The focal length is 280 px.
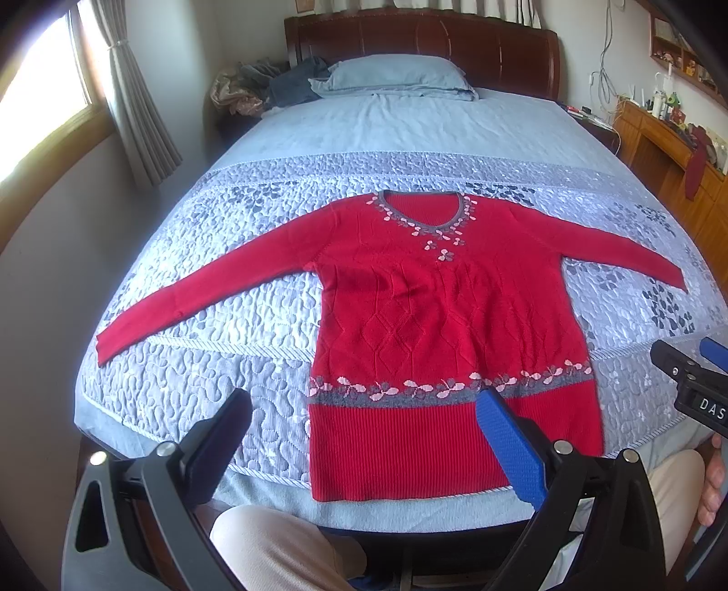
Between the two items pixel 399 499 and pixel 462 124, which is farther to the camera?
pixel 462 124

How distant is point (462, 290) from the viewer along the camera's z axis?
398 millimetres

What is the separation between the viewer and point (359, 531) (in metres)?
0.24

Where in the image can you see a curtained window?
[55,105]

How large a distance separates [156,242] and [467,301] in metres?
0.71

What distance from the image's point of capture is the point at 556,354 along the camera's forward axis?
0.32 m

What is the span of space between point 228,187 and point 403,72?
3.610 feet

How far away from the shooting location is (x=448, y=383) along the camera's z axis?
311 mm

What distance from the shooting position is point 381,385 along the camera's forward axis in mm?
316

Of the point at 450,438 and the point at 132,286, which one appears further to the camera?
the point at 132,286

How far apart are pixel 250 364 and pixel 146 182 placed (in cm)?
111.5

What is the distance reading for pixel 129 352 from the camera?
34.9cm

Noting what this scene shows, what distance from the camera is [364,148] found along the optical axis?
74.4cm

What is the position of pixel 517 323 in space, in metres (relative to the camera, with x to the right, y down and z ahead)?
(0.219, 0.020, 0.353)

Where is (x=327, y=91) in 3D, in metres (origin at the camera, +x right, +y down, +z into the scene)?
(-0.179, -1.103, 1.086)

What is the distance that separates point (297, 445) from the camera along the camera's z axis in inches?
11.11

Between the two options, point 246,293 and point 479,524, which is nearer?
point 479,524

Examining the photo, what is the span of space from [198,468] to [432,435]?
26.6cm

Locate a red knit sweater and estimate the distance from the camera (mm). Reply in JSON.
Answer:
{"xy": [437, 328], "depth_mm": 363}
